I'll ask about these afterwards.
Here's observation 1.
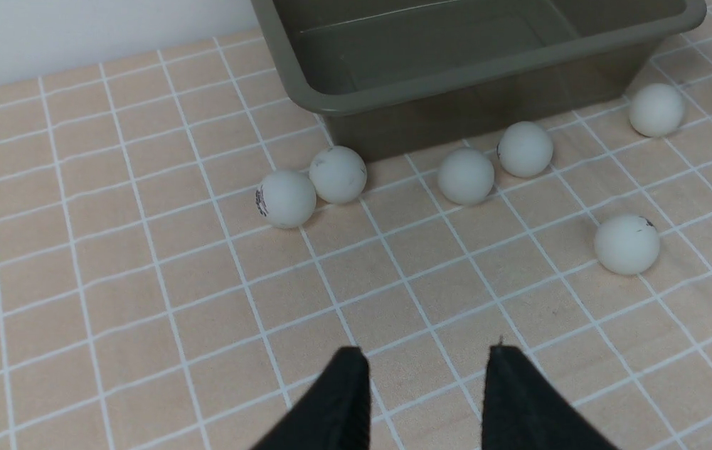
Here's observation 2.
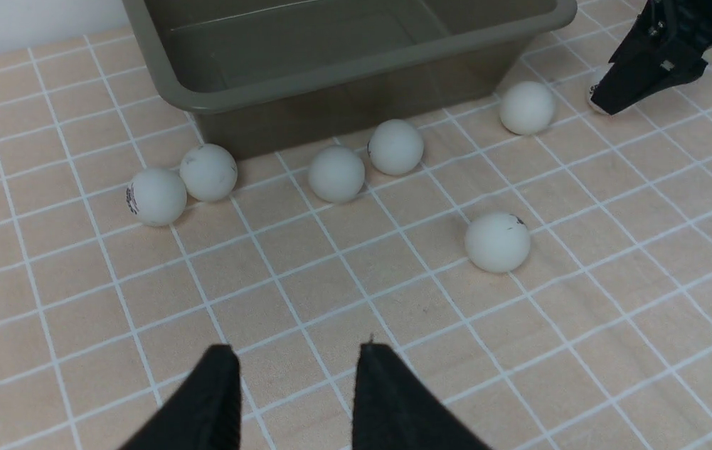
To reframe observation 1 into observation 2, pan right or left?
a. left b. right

b

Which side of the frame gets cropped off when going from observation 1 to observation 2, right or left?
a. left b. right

a

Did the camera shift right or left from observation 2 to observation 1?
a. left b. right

a

